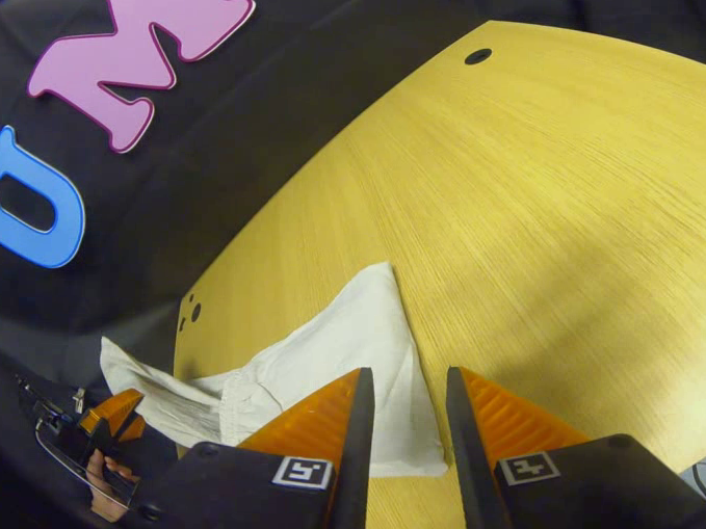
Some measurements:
[INFO] extra camera distance point x=123, y=175 compared to point x=612, y=341: 355 millimeters
[INFO] point-to-point distance point x=434, y=33–point x=465, y=421: 657 millimeters
[INFO] nearer the camera, point x=426, y=228 or point x=256, y=30: point x=426, y=228
[INFO] point x=426, y=228–point x=123, y=175 distance: 592 millimeters
[INFO] camera-nearest of point x=465, y=421 and point x=313, y=30: point x=465, y=421
[INFO] depth to point x=434, y=33: 458 millimeters
[INFO] point x=313, y=30 → point x=612, y=341 length: 625 millimeters
